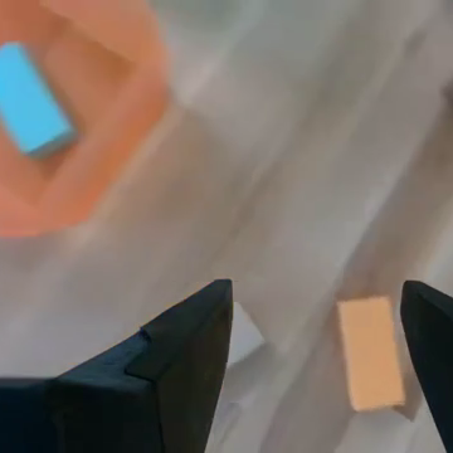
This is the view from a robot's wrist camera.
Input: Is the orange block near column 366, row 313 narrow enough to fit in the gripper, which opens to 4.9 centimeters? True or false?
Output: true
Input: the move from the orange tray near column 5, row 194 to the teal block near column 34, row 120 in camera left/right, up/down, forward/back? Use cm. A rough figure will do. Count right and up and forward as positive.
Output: (2, 4, -1)
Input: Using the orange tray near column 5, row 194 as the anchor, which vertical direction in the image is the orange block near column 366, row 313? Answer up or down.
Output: down
